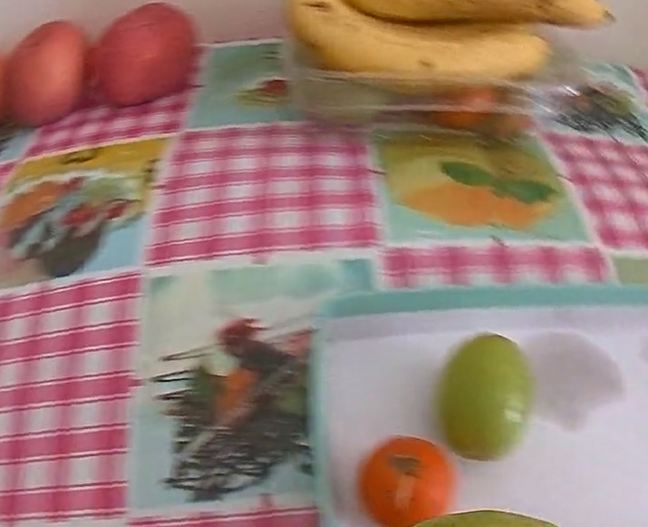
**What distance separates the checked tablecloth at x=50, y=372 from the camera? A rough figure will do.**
Maybe 25 cm.

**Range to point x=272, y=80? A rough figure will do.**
I'd estimate 41 cm.

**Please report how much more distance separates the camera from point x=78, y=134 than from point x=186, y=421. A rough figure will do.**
That's about 14 cm.

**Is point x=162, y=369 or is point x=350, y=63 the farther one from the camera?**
The farther one is point x=350, y=63.

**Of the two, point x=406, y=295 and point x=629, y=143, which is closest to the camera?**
Point x=406, y=295 is closer.

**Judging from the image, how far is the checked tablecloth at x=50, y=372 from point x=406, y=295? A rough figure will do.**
Roughly 18 cm in a straight line.

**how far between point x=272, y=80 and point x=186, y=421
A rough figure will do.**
Around 27 cm, point to point.

